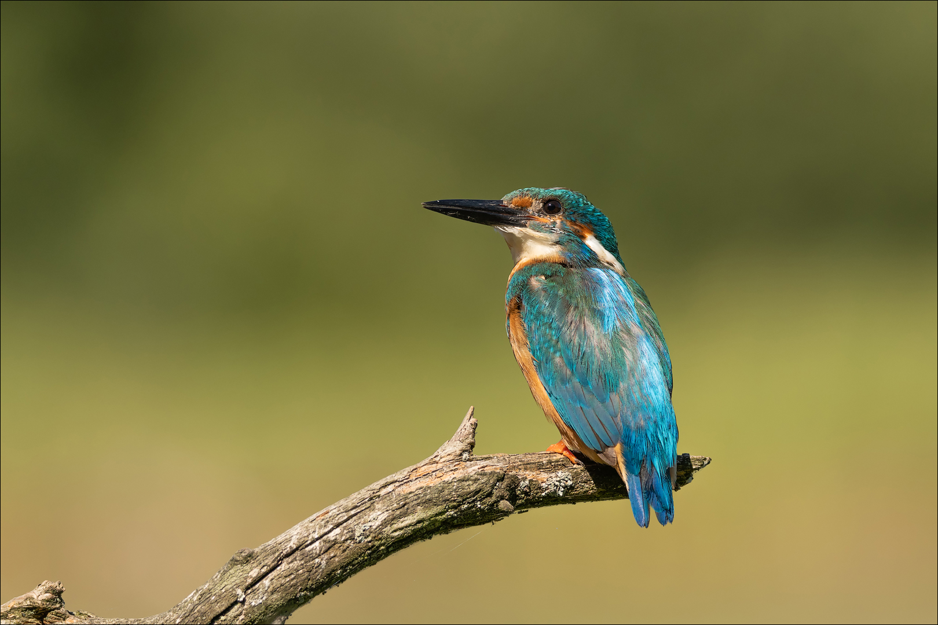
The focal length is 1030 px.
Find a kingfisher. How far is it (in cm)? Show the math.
Position in the image: (586, 338)
Endpoints: (519, 189), (668, 521)
Size in the image = √((668 - 519)² + (521 - 189)²) = 364 px
Real size ≈ 13.0 cm
Depth = focal length × real size / size in the image = 1030 × 13.0 / 364 = 36.8 cm
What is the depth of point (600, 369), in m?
0.357
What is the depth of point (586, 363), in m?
0.359
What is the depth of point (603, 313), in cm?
36.8
